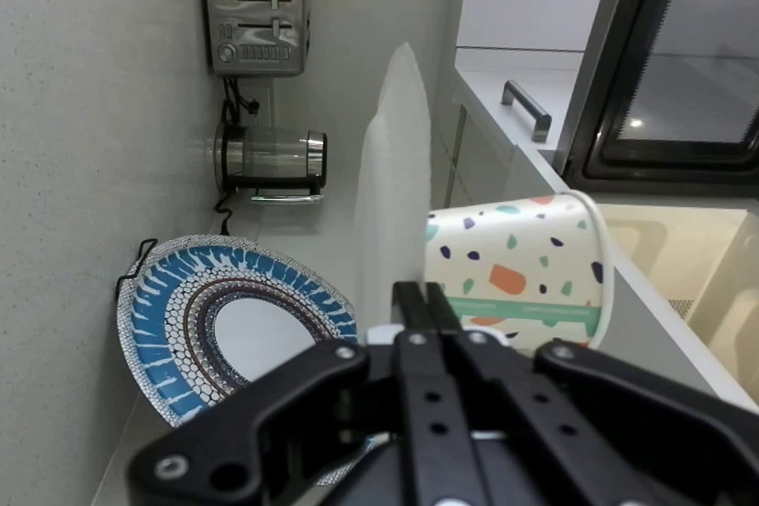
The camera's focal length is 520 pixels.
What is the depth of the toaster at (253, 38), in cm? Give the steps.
Physical size ≈ 19.0 cm
Endpoints: (210, 38), (308, 38)
Size in pixels = 308 − 210 = 98 px
Distance from the camera = focal length × physical size / size in pixels = 520 × 19.0 / 98 = 100.8 cm
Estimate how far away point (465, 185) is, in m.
0.98
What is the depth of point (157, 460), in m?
0.09
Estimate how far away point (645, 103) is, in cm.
56.1
